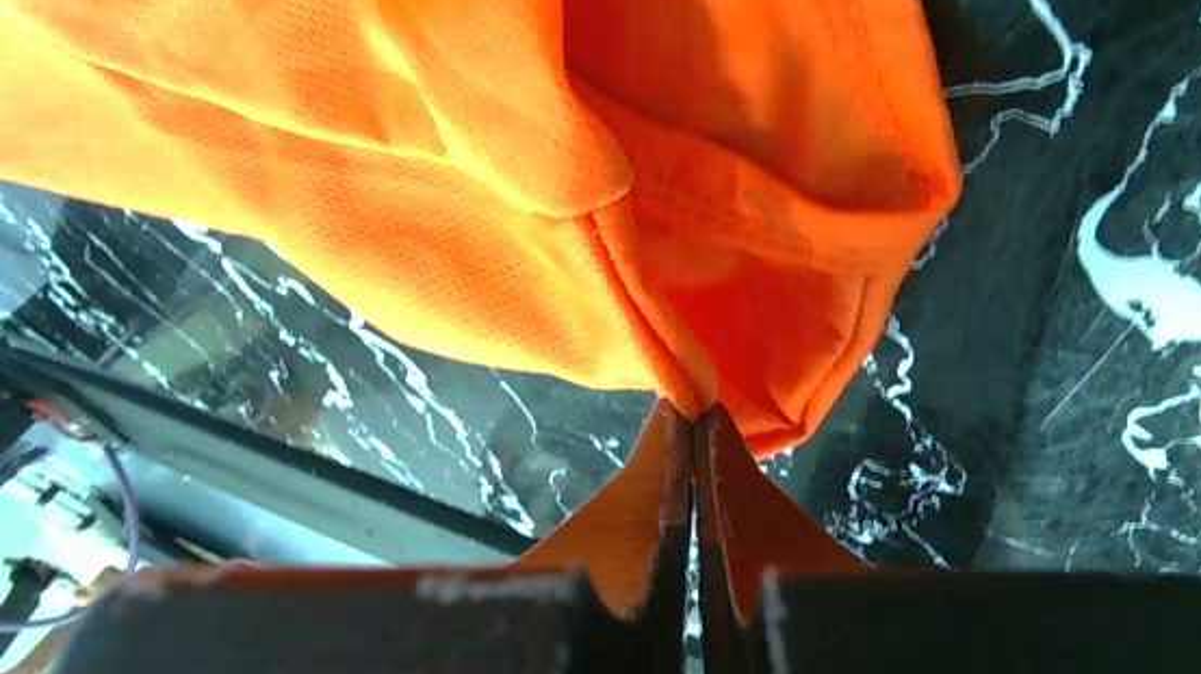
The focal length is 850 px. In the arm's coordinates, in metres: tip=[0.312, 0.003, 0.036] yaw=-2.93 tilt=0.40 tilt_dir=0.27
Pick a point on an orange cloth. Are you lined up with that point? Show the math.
Orange cloth: pixel (586, 109)
Going straight down, the gripper lands at: (717, 364)
Gap right in the picture ≈ -0.022 m
Gap up in the picture ≈ 0.048 m
Picture right, in the arm's axes = (cos(yaw), sin(yaw)) = (cos(-2.93), sin(-2.93)) = (-0.978, -0.210)
Picture up, in the arm's axes = (-sin(yaw), cos(yaw)) = (0.210, -0.978)
Move = gap right × picture right + gap up × picture up = -0.022 × (-0.978, -0.210) + 0.048 × (0.210, -0.978) = (0.032, -0.042) m
Target = tip + move = (0.312, 0.003) + (0.032, -0.042) = (0.344, -0.039) m
Distance to move = √(0.032² + (-0.042)²) = 0.053 m
Lined up (within 0.02 m)? 0.053 ≥ 0.02, so no
